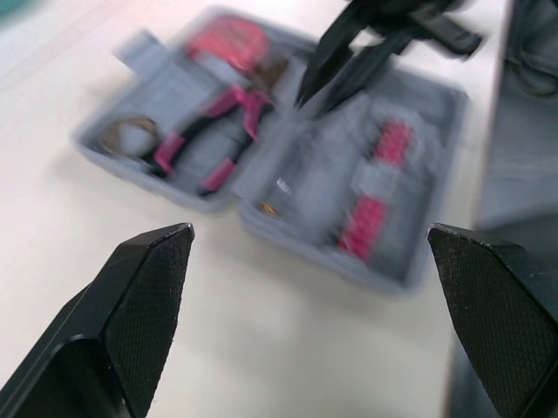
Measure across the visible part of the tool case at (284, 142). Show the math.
Actual span ≈ 24.7 cm
Edge pixels: (127, 88), (443, 198)
Span in pixels = √((443 - 127)² + (198 - 88)²) = 335 px
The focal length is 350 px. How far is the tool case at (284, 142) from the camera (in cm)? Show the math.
Distance from the camera = focal length × actual span / span in pixels = 350 × 24.7 / 335 = 25.8 cm
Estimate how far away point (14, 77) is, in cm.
29.4
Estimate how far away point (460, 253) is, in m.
0.09
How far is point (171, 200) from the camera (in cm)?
23.2
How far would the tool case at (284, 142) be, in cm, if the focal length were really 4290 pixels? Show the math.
Distance from the camera = focal length × actual span / span in pixels = 4290 × 24.7 / 335 = 316.3 cm
